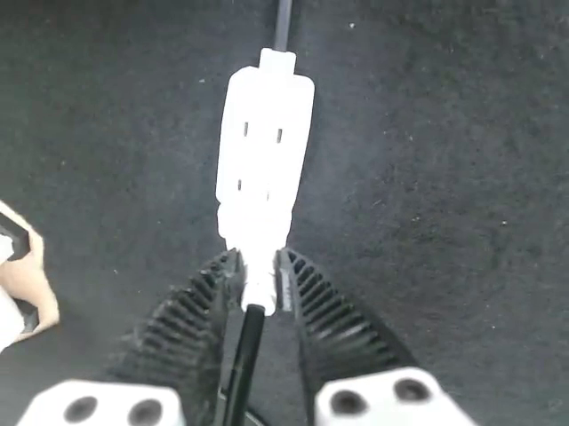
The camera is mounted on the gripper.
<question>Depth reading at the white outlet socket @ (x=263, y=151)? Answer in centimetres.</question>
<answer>13.4cm or so.</answer>
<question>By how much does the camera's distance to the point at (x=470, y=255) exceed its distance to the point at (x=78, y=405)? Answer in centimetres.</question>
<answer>Roughly 10.5cm farther from the camera.</answer>
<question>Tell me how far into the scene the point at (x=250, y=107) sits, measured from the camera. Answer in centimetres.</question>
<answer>The camera is 13.2cm from the point at (x=250, y=107).</answer>
